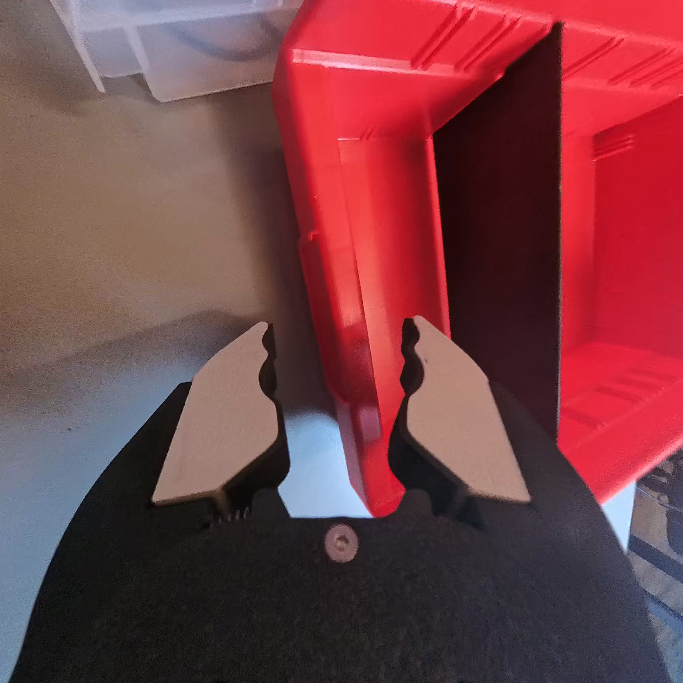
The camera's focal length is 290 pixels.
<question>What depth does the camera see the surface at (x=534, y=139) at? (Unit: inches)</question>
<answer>5</answer>
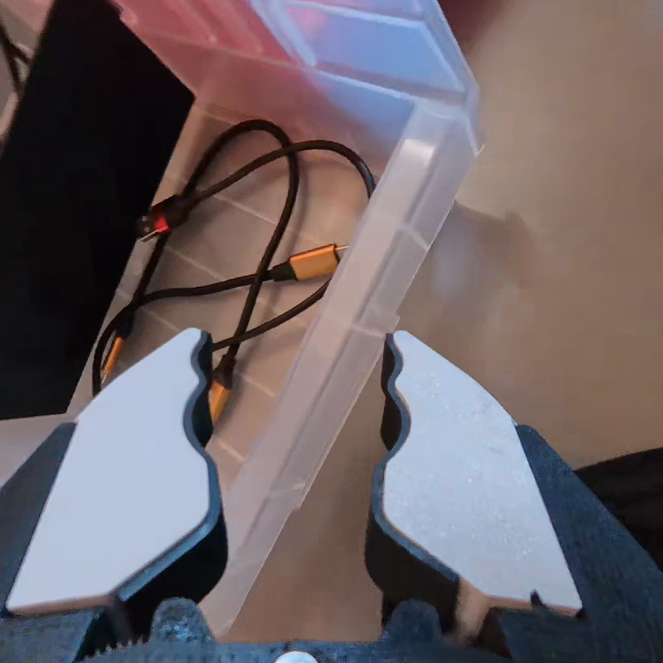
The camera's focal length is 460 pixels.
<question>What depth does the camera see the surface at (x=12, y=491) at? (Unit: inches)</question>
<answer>3</answer>
